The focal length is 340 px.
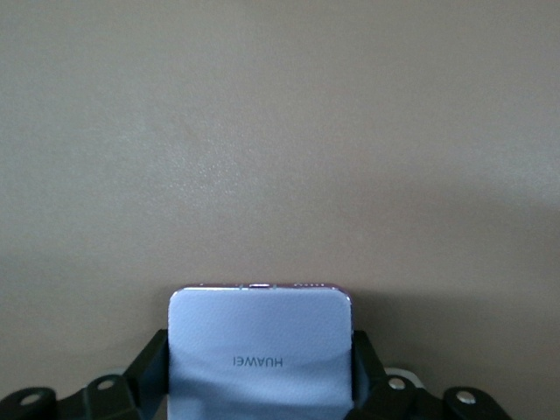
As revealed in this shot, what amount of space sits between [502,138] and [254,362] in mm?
152

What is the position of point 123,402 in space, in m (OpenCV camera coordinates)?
(-0.047, 0.056, 0.099)

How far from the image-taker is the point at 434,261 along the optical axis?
0.511ft

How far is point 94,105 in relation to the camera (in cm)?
15.5

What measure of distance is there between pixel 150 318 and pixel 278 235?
6.8cm

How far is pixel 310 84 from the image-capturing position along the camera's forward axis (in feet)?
0.520

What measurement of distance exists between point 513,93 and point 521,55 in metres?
0.019

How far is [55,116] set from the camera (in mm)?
153

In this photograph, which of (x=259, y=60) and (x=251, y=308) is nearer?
(x=251, y=308)

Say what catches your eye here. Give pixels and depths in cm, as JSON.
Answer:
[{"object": "lilac phone", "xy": [260, 350], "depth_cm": 12.9}]

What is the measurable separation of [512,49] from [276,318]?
0.170m

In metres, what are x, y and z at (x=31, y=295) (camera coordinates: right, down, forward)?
(-0.110, 0.036, 0.148)

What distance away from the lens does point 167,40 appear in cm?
15.8

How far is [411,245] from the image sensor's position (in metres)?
0.156

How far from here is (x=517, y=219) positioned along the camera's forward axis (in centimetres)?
15.9

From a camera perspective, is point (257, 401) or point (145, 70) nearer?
point (257, 401)

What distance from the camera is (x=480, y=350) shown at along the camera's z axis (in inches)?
6.06
